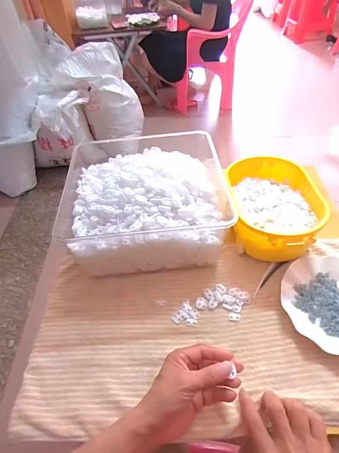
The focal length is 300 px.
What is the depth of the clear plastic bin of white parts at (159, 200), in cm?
62.3
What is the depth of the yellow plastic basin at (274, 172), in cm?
61.9
